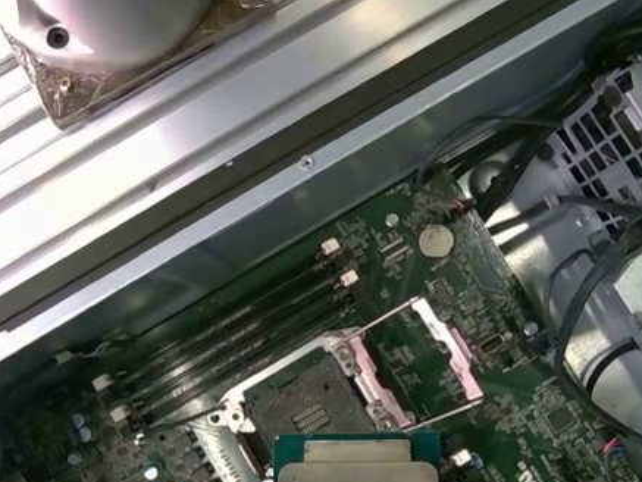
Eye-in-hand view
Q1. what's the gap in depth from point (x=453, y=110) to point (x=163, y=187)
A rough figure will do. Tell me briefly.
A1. 14cm, approximately.

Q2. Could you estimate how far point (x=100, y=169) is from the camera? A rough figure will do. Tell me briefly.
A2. 38cm or so.

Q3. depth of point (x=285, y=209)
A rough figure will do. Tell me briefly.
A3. About 26cm.

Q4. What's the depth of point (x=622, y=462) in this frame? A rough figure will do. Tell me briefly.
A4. Point (x=622, y=462) sits about 32cm away.

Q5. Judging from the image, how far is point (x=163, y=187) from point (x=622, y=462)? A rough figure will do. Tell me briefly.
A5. Roughly 32cm in a straight line.

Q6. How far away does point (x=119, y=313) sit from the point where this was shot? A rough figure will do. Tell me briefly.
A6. Looks like 29cm.

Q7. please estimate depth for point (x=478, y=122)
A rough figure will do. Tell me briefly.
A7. Roughly 32cm from the viewpoint.

